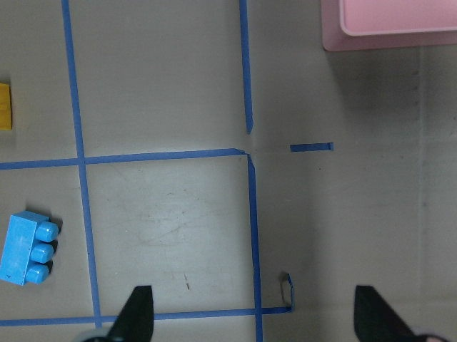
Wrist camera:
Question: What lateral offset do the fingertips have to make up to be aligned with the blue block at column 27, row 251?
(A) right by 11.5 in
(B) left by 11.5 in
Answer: (B) left by 11.5 in

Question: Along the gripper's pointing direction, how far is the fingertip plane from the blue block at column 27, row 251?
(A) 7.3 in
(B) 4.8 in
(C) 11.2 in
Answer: (C) 11.2 in

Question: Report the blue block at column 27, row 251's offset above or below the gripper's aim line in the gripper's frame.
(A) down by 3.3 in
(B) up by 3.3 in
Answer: (A) down by 3.3 in

